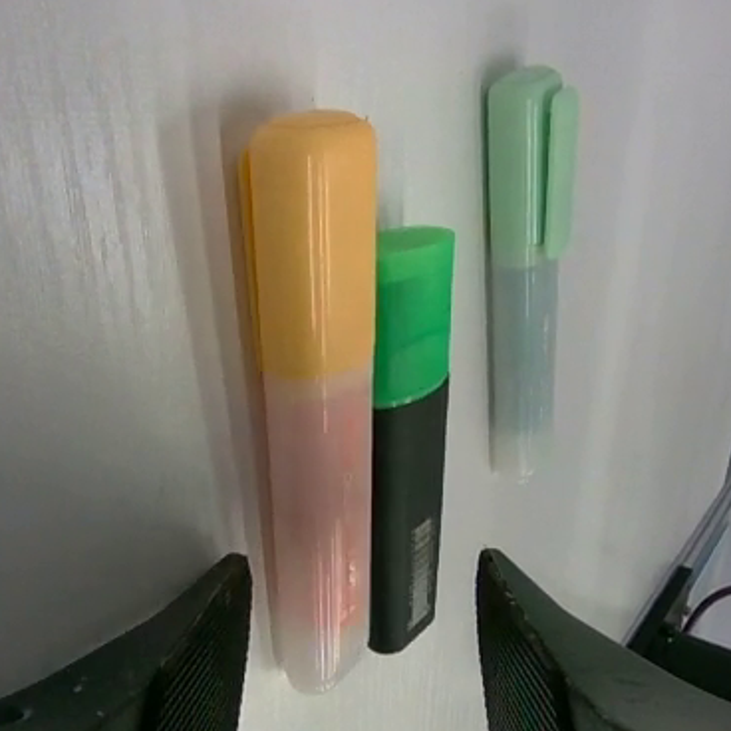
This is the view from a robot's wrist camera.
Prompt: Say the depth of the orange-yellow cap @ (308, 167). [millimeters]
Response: Roughly 120 mm.

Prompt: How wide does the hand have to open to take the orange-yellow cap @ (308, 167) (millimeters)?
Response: About 22 mm.

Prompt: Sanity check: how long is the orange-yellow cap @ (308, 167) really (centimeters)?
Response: Around 4.2 cm long.

